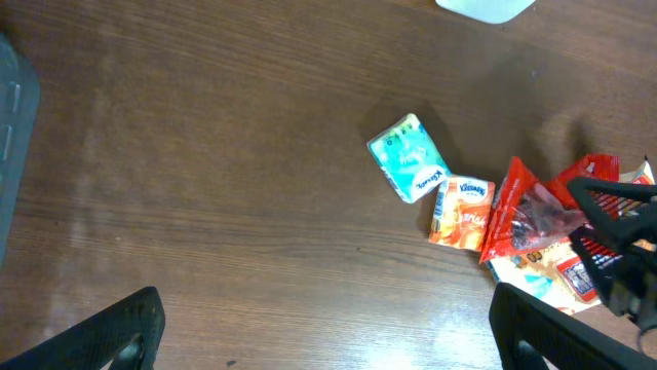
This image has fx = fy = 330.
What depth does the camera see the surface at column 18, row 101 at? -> 25.8 centimeters
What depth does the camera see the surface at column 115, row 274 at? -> 30.4 centimeters
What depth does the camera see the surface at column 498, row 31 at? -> 37.3 centimeters
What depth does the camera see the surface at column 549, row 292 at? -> 36.1 centimeters
